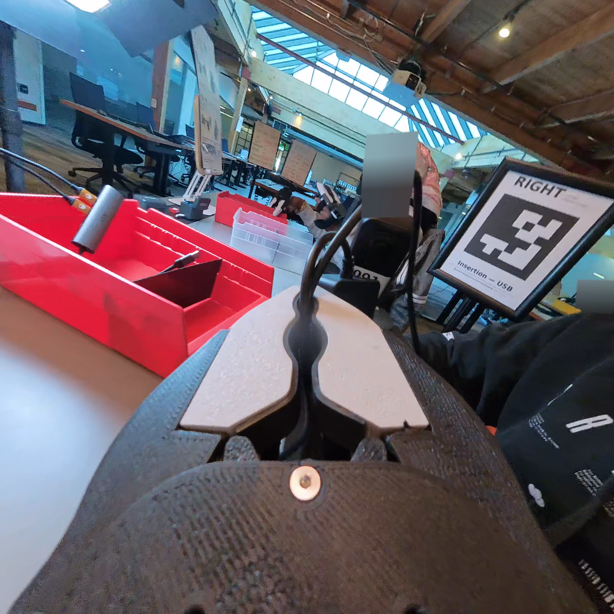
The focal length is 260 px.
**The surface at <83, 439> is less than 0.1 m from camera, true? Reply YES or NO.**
NO

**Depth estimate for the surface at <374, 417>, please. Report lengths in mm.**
Roughly 66 mm.

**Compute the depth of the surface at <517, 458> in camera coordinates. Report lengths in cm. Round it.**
That's 27 cm.

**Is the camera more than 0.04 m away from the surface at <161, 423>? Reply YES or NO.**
YES

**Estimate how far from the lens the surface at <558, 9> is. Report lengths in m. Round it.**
Maybe 2.73 m.

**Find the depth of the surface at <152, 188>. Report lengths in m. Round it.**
Looks like 3.79 m.

